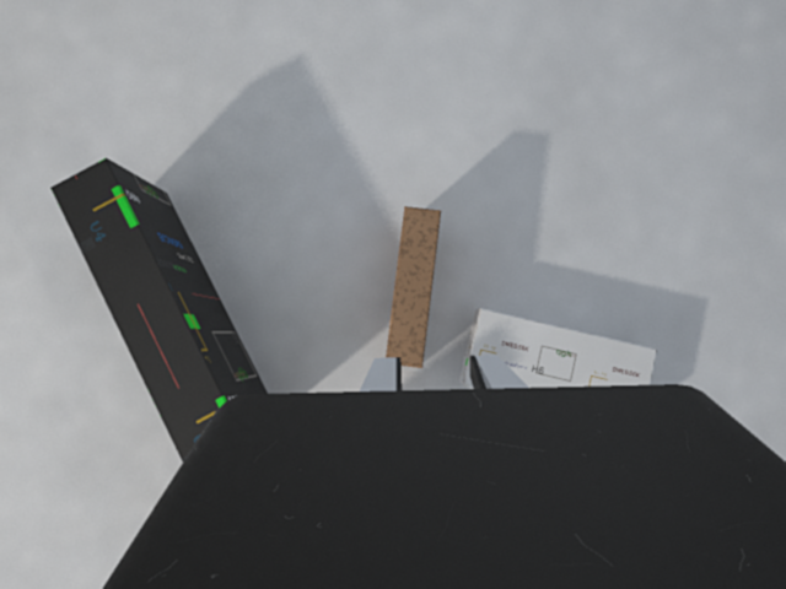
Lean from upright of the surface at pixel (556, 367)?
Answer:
Approximately 90°.
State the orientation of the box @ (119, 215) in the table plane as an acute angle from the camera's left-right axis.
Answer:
Approximately 62°.
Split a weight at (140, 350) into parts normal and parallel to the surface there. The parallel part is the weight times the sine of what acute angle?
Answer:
Approximately 0°.
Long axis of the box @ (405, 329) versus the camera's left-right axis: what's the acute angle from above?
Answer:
Approximately 83°.
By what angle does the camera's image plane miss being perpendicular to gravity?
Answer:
Approximately 5°.
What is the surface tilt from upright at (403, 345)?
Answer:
Approximately 90°.
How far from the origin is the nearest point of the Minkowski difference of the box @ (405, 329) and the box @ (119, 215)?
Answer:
Approximately 6.6 centimetres.
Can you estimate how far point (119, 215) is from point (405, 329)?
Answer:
Approximately 13.7 centimetres.
